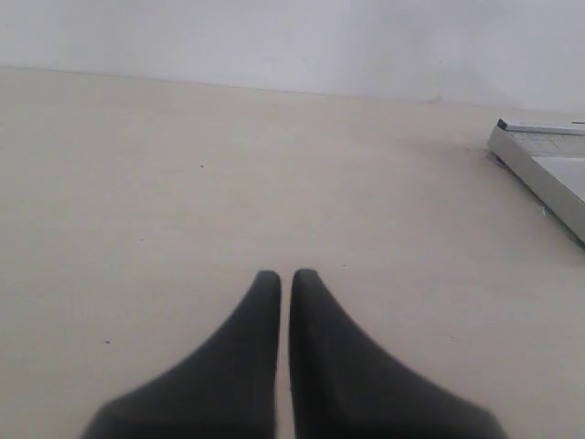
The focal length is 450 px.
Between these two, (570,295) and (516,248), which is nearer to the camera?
(570,295)

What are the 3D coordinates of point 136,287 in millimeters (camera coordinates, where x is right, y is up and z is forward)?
(-115, -66, 337)

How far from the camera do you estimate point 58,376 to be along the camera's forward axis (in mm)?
273

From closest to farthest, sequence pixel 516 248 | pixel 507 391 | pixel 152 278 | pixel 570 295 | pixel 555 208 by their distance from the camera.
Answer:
1. pixel 507 391
2. pixel 152 278
3. pixel 570 295
4. pixel 516 248
5. pixel 555 208

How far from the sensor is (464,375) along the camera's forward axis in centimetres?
31.3

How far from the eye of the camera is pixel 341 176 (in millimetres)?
512

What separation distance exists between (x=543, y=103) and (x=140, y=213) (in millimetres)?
696

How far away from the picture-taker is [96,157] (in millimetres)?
472

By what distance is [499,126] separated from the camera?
23.81 inches

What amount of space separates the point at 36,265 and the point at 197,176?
0.176 m

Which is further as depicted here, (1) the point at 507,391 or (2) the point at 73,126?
(2) the point at 73,126

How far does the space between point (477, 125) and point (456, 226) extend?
0.294 metres

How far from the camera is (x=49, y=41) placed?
0.620m

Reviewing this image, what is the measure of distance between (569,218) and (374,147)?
0.754ft

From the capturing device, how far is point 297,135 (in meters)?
0.581

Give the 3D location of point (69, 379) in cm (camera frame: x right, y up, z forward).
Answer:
(-13.3, -10.8, 27.2)

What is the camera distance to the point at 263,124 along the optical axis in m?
0.592

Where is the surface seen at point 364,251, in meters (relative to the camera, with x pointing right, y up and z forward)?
(0.066, -0.047, 0.407)

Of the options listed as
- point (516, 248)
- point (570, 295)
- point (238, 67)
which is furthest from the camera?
point (238, 67)

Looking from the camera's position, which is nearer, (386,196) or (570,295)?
(570,295)

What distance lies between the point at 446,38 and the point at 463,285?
43.9cm

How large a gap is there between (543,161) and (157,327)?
46.9cm

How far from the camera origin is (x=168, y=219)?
1.328ft
